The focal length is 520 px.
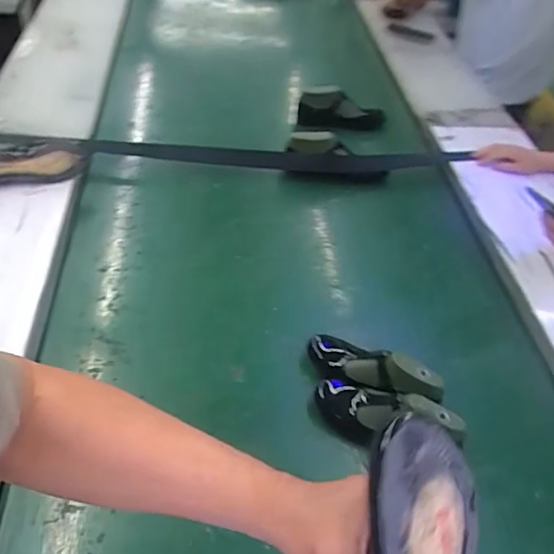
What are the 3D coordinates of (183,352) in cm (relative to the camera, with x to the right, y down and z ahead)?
(-15.7, 12.7, 87.6)

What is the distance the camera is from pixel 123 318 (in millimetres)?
914

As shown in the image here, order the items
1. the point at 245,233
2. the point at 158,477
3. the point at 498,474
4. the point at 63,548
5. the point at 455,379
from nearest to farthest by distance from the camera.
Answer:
the point at 158,477 < the point at 63,548 < the point at 498,474 < the point at 455,379 < the point at 245,233

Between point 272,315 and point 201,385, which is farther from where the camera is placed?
point 272,315

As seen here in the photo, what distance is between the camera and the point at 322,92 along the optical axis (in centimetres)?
140.8

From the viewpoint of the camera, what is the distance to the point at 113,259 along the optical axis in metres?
1.001

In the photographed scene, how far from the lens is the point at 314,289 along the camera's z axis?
39.35 inches

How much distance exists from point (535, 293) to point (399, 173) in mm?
408

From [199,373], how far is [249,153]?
57.0 centimetres

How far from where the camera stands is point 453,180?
3.859 feet

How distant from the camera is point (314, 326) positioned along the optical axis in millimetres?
952

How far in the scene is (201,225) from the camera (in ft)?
3.648

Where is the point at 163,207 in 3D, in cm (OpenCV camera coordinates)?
(-25.4, -15.6, 117.1)

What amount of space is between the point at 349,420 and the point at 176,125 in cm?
92.7

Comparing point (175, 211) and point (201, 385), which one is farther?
point (175, 211)

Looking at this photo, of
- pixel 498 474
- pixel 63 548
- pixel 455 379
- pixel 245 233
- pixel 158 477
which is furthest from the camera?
pixel 245 233

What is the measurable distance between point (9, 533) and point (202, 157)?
841 mm

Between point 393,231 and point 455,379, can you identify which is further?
point 393,231

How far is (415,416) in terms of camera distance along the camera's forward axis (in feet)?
1.044

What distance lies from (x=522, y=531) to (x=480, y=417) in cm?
17.8

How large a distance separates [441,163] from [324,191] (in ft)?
0.922

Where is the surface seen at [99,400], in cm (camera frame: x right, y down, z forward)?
(-13.5, 9.4, 39.7)

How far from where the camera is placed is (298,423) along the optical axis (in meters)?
0.801
